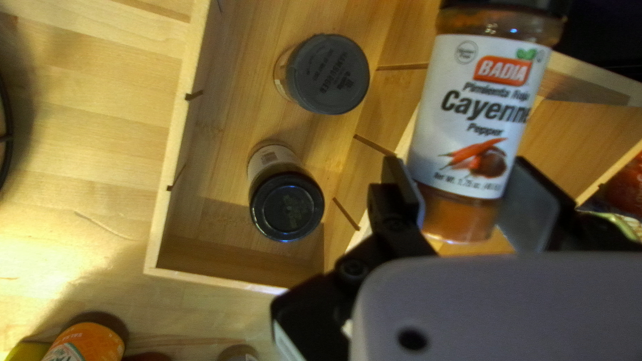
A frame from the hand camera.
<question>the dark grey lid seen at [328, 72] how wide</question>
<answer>Around 4.4 centimeters, I'd say.</answer>
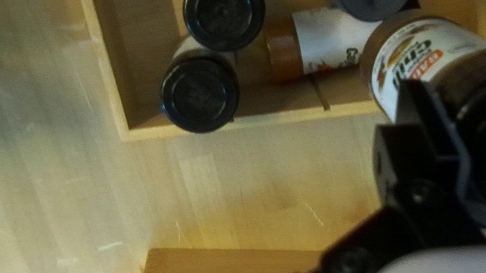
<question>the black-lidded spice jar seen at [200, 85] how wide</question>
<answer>Around 4.3 centimeters, I'd say.</answer>
